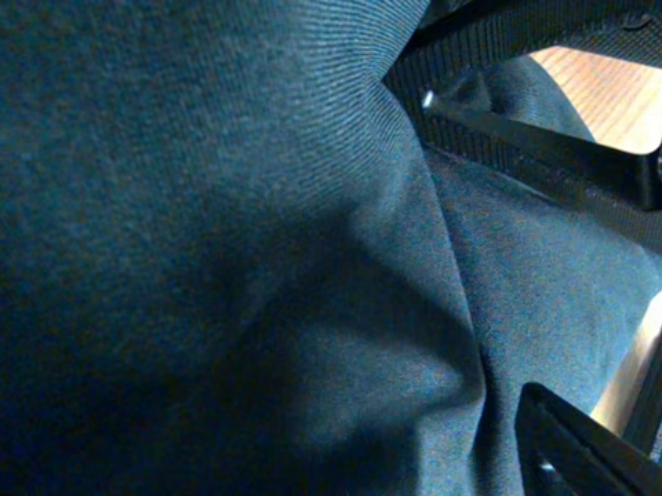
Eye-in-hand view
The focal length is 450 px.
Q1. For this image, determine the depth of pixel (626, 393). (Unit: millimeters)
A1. 328 mm.

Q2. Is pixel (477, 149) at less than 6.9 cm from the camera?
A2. No.

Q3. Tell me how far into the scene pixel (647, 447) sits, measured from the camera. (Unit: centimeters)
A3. 31.6 cm.

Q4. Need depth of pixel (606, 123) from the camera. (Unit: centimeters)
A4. 24.6 cm.

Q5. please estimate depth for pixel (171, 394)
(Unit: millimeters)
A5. 89 mm.

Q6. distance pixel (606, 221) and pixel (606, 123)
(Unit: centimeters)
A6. 19.7 cm.

